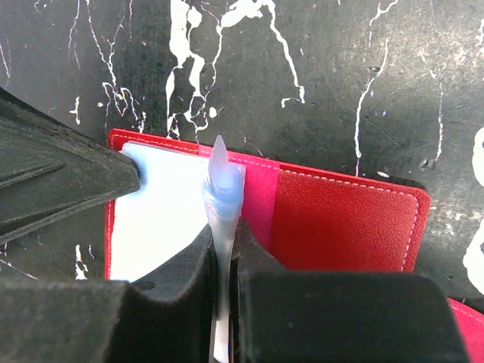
If the robot picked up the credit cards at pixel column 156, row 214, would it need to carry it left or right to reach the open card holder at pixel column 347, row 222? Format: JSON
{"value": "right"}
Is a 0.3 inches forward movement of the gripper going to undershoot the credit cards at pixel column 156, row 214 with the fingertips? Format: JSON
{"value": true}
